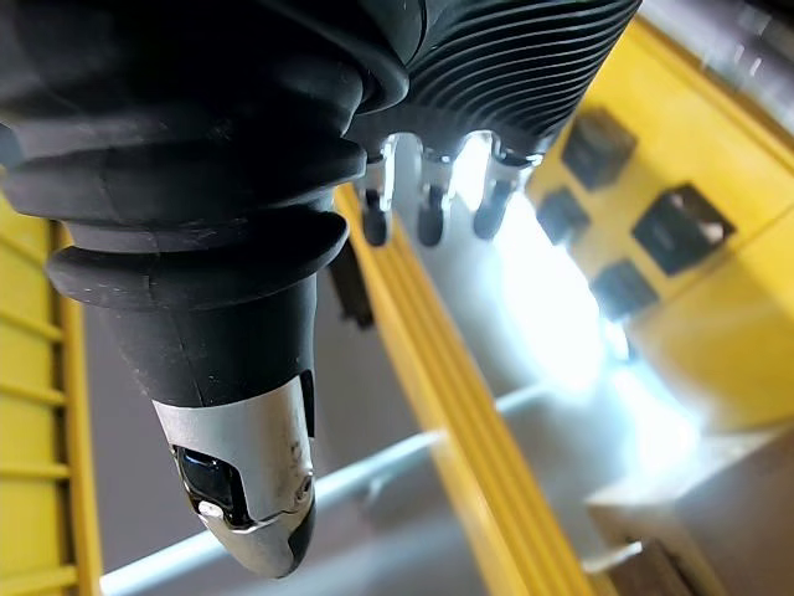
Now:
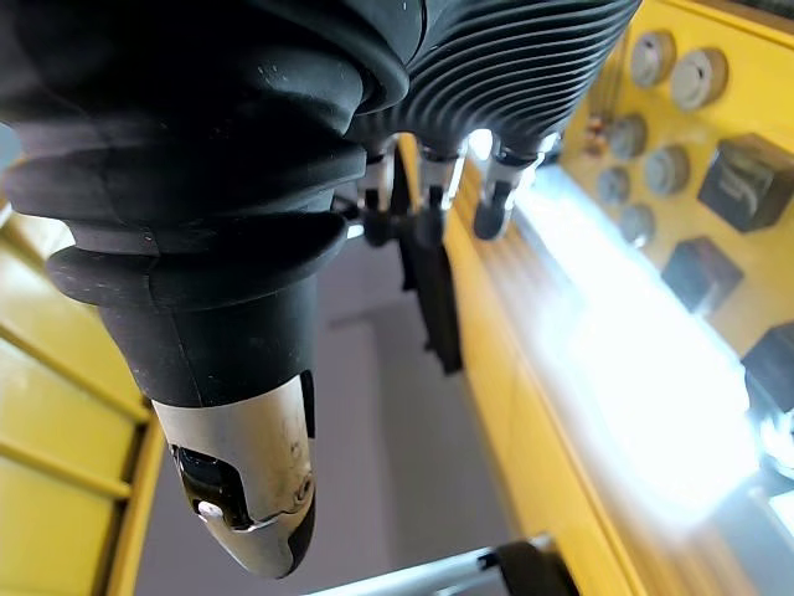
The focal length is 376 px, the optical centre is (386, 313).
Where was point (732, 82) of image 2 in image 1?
hidden
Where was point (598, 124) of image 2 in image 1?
hidden
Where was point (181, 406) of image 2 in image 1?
on the gripper
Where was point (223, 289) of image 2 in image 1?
on the gripper
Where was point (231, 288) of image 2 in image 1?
on the gripper
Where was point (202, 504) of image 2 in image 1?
on the gripper
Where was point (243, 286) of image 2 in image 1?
on the gripper
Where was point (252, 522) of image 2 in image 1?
on the gripper
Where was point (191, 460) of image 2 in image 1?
on the gripper
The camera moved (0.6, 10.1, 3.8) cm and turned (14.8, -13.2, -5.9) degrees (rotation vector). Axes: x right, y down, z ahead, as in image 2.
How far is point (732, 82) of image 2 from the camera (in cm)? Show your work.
Match in image 1: hidden, so can't triangulate
Estimated depth ≈ 52.8 cm
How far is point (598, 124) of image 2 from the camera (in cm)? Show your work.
Match in image 1: hidden, so can't triangulate
Estimated depth ≈ 84.4 cm
